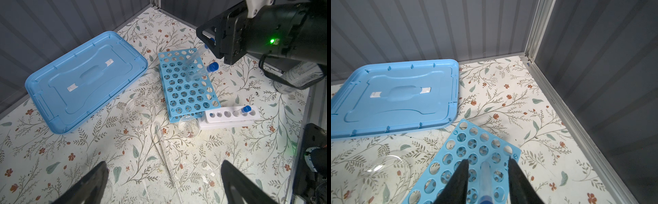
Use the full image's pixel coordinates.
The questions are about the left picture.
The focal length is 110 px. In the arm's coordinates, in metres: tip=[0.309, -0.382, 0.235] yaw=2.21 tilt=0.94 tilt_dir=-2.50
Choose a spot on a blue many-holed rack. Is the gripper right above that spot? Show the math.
Blue many-holed rack: pixel (189, 86)
Where the gripper would land: (162, 166)
Offset right in the image ≈ 0.073 m
Offset up in the image ≈ 0.181 m
Image right, in the arm's axes = (cos(yaw), sin(yaw)) = (cos(2.21), sin(2.21)) = (-0.597, 0.803)
Image up, in the arm's axes = (-sin(yaw), cos(yaw)) = (-0.803, -0.597)
Move = offset right · image right + offset up · image up = 0.073 · (-0.597, 0.803) + 0.181 · (-0.803, -0.597) = (-0.189, -0.049) m
New position = tip + move = (0.309, -0.382) + (-0.189, -0.049) = (0.120, -0.431) m
Length of the move = √((-0.189)² + (-0.049)²) = 0.195 m
Lined up (within 0.02 m)? 0.195 ≥ 0.02, so no
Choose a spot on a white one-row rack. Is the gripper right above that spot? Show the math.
White one-row rack: pixel (230, 116)
Where the gripper would land: (162, 166)
Offset right in the image ≈ 0.174 m
Offset up in the image ≈ 0.105 m
Image right, in the arm's axes = (cos(yaw), sin(yaw)) = (cos(2.21), sin(2.21)) = (-0.597, 0.803)
Image up, in the arm's axes = (-sin(yaw), cos(yaw)) = (-0.803, -0.597)
Move = offset right · image right + offset up · image up = 0.174 · (-0.597, 0.803) + 0.105 · (-0.803, -0.597) = (-0.188, 0.077) m
New position = tip + move = (0.309, -0.382) + (-0.188, 0.077) = (0.121, -0.305) m
Length of the move = √((-0.188)² + 0.077²) = 0.203 m
Lined up (within 0.02 m)? 0.203 ≥ 0.02, so no
